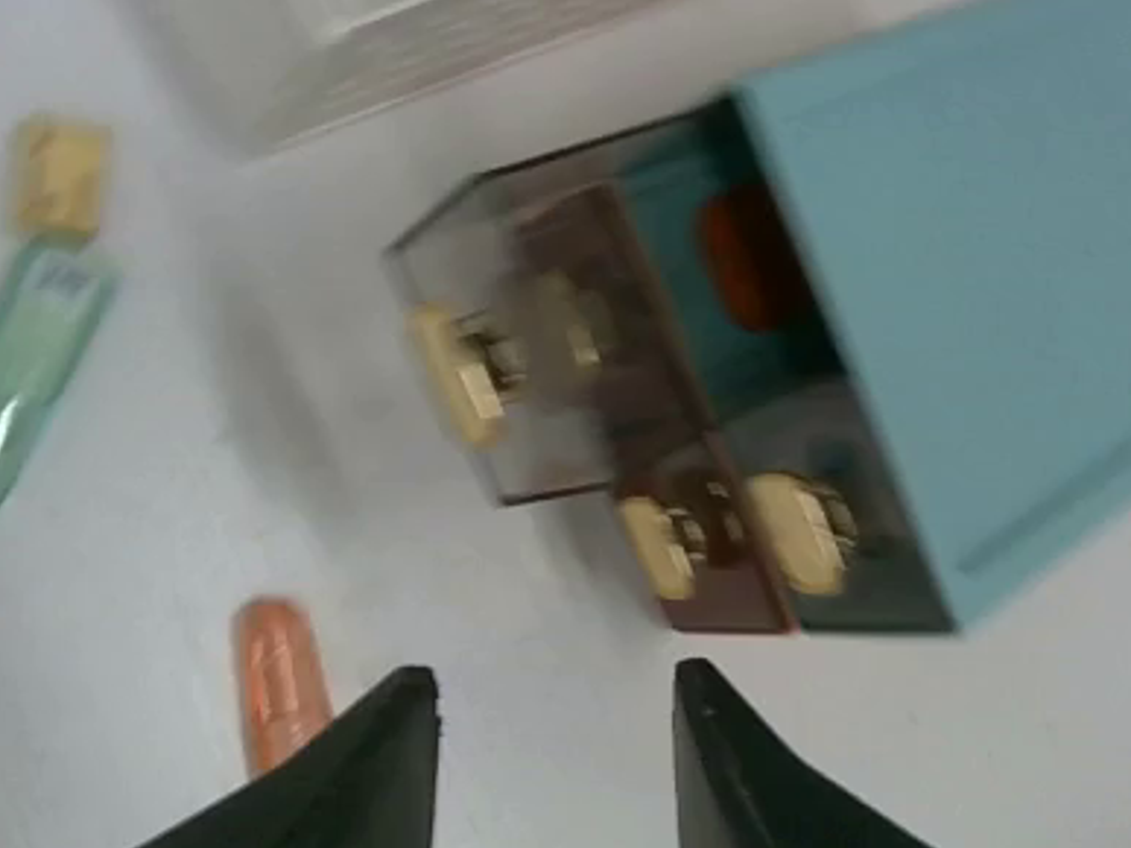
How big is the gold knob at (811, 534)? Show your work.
Physical span ≈ 3.7 cm
Edges: (787, 476), (837, 594)
Span in pixels = √((837 − 787)² + (594 − 476)²) = 128 px
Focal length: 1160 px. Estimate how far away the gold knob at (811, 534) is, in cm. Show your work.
Depth = focal length × physical span ÷ span in pixels = 1160 × 3.7 ÷ 128 = 33.5 cm
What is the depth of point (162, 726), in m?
0.353
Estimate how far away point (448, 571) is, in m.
0.403
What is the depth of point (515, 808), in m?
0.410
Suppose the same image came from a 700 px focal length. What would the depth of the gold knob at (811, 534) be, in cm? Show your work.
Depth = focal length × physical span ÷ span in pixels = 700 × 3.7 ÷ 128 = 20.2 cm
